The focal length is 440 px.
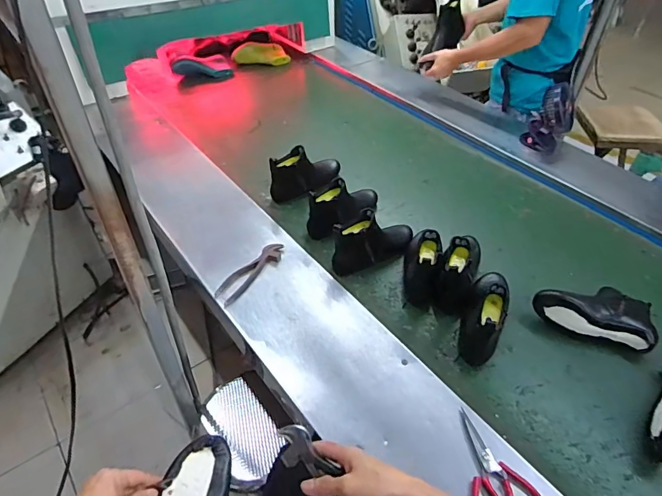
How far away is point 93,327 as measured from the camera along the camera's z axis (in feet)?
6.02

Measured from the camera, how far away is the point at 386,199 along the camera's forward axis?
4.183 ft

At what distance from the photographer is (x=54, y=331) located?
1.73 meters

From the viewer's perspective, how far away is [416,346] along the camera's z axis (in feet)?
2.83

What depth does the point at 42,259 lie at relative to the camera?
1.57 m

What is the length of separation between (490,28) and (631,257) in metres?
1.26

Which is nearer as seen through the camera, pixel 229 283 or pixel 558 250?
pixel 229 283

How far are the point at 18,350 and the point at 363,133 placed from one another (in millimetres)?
1428

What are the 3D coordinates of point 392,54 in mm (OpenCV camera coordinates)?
(306, -952, 2172)

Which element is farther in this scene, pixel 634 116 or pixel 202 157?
pixel 634 116

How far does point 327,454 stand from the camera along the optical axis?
0.54m

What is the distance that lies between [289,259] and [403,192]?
448 millimetres

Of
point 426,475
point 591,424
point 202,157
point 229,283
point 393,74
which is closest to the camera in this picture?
point 426,475

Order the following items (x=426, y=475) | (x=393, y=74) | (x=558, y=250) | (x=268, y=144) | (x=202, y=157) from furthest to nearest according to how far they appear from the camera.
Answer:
(x=393, y=74)
(x=268, y=144)
(x=202, y=157)
(x=558, y=250)
(x=426, y=475)

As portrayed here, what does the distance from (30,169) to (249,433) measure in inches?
39.75

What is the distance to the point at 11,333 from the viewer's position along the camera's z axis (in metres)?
1.57

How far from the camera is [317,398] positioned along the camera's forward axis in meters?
0.76

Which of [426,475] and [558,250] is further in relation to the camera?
[558,250]

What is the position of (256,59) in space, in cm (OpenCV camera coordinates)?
(-31.7, -80.5, 191.3)

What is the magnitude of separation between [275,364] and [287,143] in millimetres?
850

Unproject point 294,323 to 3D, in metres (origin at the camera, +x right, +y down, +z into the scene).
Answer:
(-0.072, 0.151, 0.886)

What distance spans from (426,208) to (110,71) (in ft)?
3.88

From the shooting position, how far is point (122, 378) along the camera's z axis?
169.3 centimetres
